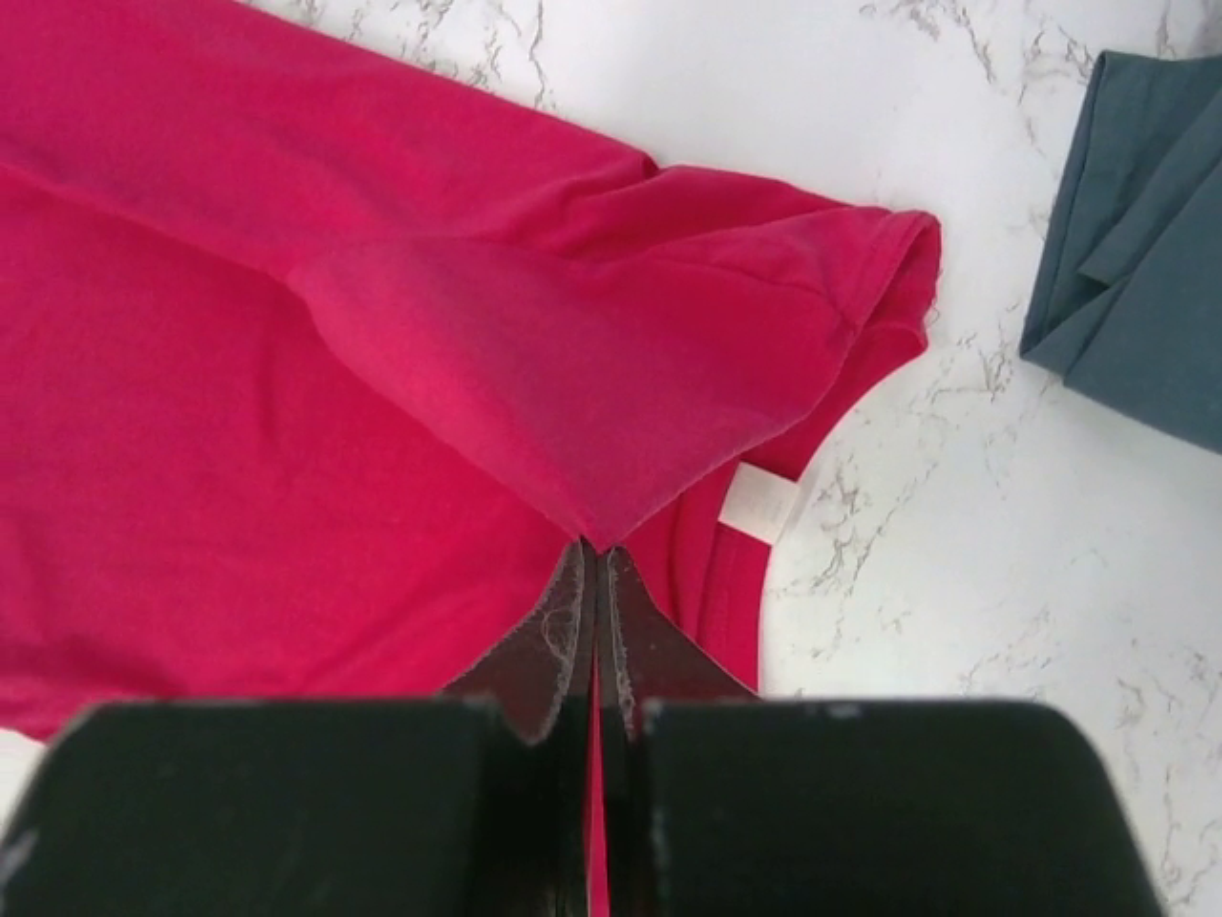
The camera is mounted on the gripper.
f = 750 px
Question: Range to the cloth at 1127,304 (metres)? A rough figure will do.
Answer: around 0.27 metres

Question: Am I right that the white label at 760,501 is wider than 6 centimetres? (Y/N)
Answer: N

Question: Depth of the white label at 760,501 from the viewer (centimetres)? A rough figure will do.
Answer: around 29 centimetres

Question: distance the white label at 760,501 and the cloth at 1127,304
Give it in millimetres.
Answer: around 152 millimetres

